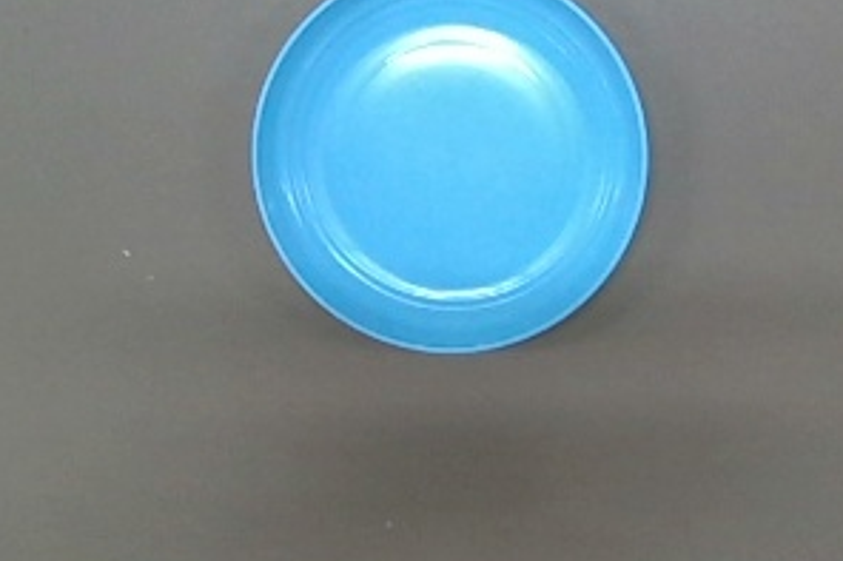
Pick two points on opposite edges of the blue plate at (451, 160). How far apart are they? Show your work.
True span ≈ 19.7 cm
Opposite edges: (254, 156), (647, 156)
Span in pixels = 647 − 254 = 393 px
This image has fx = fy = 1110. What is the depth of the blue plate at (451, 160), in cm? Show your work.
Distance = focal length × true span ÷ span in pixels = 1110 × 19.7 ÷ 393 = 55.6 cm
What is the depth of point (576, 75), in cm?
55.8
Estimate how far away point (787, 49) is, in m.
0.567
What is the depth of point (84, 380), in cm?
59.1
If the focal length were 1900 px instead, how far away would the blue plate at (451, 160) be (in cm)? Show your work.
Distance = focal length × true span ÷ span in pixels = 1900 × 19.7 ÷ 393 = 95.2 cm
